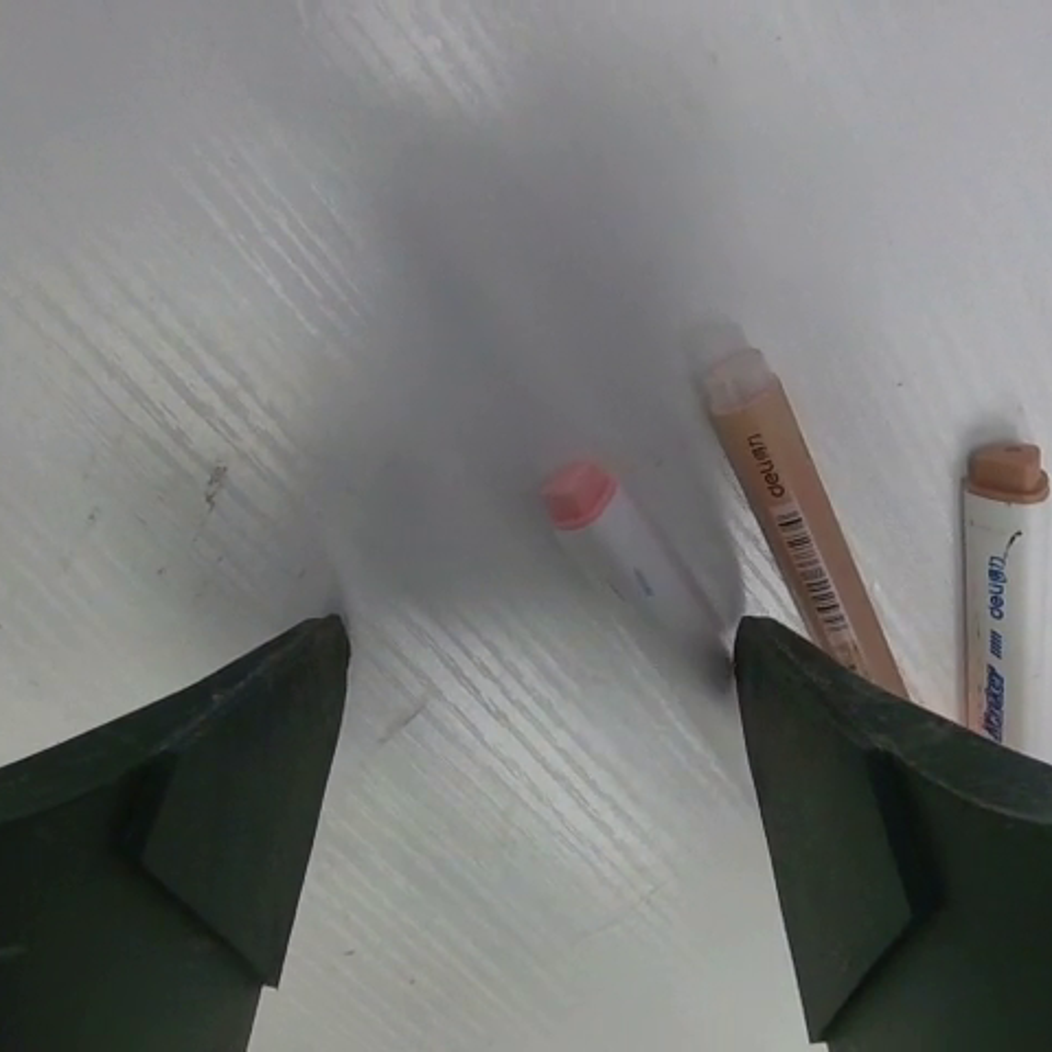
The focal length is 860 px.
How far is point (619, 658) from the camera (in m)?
0.155
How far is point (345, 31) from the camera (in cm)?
11.5
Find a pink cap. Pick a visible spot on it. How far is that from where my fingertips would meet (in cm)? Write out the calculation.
Where the fingertips would meet: pixel (540, 632), depth ≈ 14.9 cm
Pink cap: pixel (579, 492), depth ≈ 14.1 cm
Ahead = object depth - fingertip depth = 14.1 - 14.9 = -0.8 cm
Right of the fingertips ≈ 0.7 cm
Down from the fingertips ≈ -2.4 cm
Distance = sqrt(ahead^2 + right^2 + down^2) = sqrt((-0.8)^2 + 0.7^2 + (-2.4)^2) = 2.6 cm
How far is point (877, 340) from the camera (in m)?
0.136
